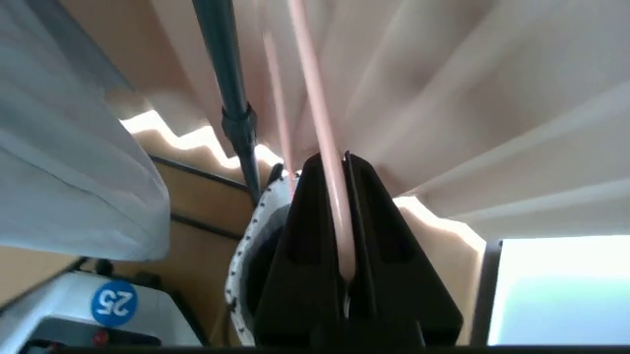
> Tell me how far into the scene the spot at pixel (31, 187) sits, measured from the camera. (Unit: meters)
0.312
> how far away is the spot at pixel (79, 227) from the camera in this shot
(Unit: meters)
0.391
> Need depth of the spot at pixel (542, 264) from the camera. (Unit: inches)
37.2
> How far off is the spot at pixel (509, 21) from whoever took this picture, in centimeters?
36.0
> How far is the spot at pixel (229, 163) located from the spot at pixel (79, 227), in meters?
0.708
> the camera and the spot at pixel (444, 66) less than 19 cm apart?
No.
